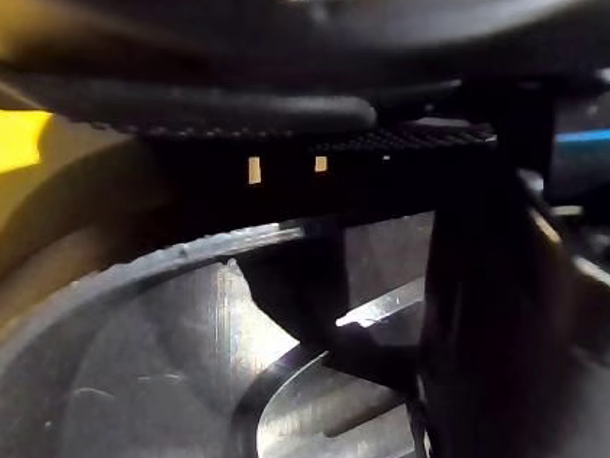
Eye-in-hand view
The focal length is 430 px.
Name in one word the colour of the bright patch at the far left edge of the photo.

Yellow

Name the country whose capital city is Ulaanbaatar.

Mongolia

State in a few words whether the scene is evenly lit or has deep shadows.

Has deep shadows

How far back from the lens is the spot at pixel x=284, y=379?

Around 11 cm

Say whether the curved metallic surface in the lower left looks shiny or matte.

Shiny

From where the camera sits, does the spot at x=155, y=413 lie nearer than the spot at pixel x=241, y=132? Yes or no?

No

